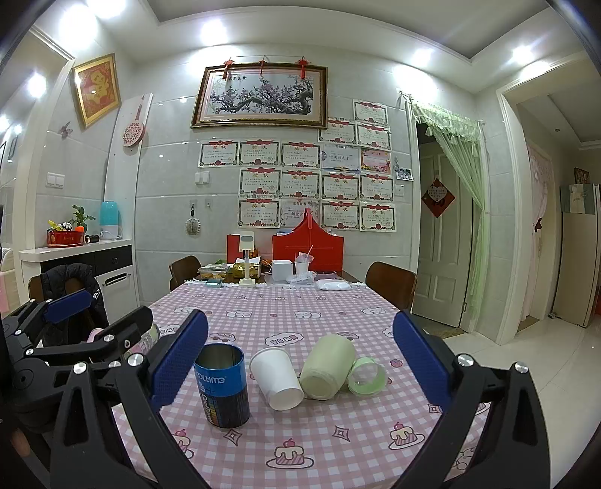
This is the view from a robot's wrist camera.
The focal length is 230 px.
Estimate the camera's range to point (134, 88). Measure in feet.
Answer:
around 4.2 feet
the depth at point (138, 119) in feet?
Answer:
around 4.2 feet
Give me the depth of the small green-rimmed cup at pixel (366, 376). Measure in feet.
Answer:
around 1.1 feet
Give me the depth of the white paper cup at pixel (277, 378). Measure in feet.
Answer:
around 1.0 feet
